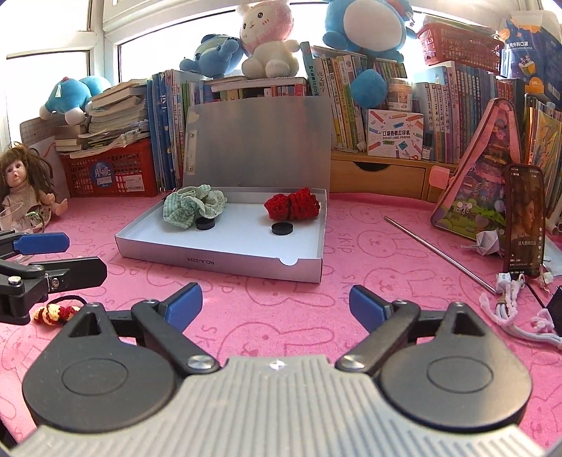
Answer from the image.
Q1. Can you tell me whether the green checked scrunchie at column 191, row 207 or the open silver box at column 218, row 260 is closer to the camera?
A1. It looks like the open silver box is nearer.

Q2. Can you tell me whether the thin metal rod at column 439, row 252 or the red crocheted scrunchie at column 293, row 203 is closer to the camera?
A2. It looks like the thin metal rod is nearer.

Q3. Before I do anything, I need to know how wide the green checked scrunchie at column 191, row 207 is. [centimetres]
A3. I'd say 5.7 cm.

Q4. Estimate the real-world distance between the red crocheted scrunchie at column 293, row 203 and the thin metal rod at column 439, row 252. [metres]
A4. The distance is about 0.241 m.

